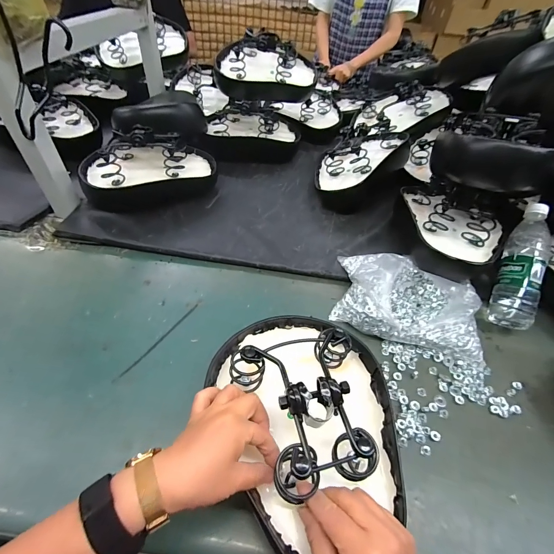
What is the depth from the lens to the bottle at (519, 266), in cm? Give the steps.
Edges: (538, 202), (507, 328)
Real size parallel to the image plane ≈ 23.4 cm
Apparent size = √((538 - 507)² + (328 - 202)²) = 130 px
Focal length ≈ 300 px
Depth = focal length × real size / apparent size = 300 × 23.4 / 130 = 54.0 cm
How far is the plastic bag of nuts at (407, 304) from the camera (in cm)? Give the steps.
Edges: (329, 316), (485, 363)
Real size parallel to the image plane ≈ 28.9 cm
Apparent size = √((485 - 329)² + (363 - 316)²) = 163 px
Depth = focal length × real size / apparent size = 300 × 28.9 / 163 = 53.2 cm
